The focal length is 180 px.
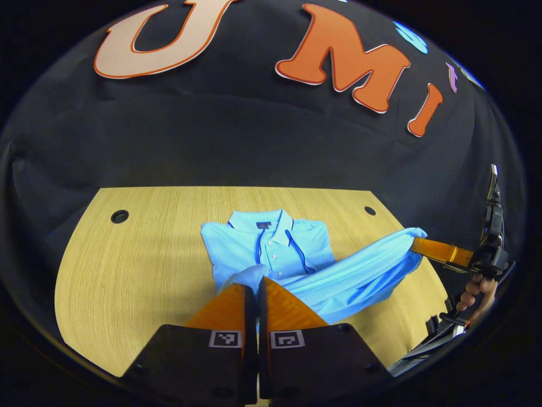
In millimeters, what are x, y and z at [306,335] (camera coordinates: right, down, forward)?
(18, 68, 60)

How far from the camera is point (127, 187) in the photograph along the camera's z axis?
1.464 ft

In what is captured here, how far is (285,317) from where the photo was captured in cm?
8.4

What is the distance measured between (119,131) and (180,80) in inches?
7.94

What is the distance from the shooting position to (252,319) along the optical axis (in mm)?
83

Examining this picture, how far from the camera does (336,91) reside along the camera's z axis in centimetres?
34.0

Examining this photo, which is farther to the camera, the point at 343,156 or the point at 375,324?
the point at 343,156

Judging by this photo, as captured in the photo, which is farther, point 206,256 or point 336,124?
point 336,124

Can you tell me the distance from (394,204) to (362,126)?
0.60 metres

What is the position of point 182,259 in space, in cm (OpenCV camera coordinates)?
(-18.0, 13.0, 32.4)

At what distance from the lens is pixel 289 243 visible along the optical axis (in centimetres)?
42.7

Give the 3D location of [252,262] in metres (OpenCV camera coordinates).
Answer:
(-0.038, 0.138, 0.355)

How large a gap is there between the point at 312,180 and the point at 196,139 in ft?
1.31

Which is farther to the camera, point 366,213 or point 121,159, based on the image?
point 366,213

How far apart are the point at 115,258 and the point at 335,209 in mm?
663

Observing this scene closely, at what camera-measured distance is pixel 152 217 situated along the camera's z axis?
392mm

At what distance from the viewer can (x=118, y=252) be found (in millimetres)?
277

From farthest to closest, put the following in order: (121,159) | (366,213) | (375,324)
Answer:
(366,213)
(121,159)
(375,324)

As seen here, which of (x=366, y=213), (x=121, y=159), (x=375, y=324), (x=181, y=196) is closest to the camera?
(x=375, y=324)

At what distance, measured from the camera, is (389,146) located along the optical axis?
0.52m

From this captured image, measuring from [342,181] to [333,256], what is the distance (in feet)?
1.16

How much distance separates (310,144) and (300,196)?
21.2 cm

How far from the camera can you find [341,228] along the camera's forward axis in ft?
1.72
